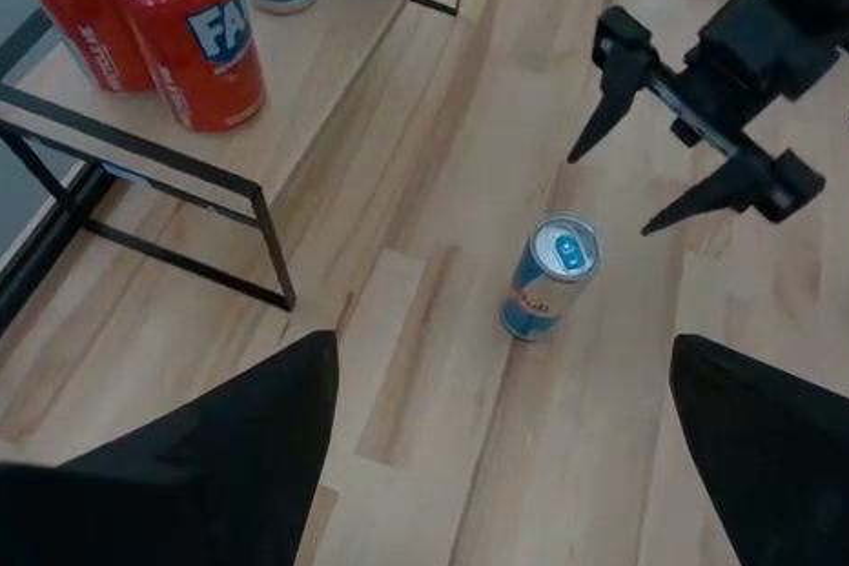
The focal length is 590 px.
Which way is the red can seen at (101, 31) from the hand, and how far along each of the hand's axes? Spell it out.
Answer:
left: twenty-three centimetres, then up: seven centimetres, then forward: twenty-seven centimetres
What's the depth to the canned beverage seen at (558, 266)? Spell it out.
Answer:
forty centimetres
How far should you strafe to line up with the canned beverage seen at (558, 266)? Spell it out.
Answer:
right: five centimetres
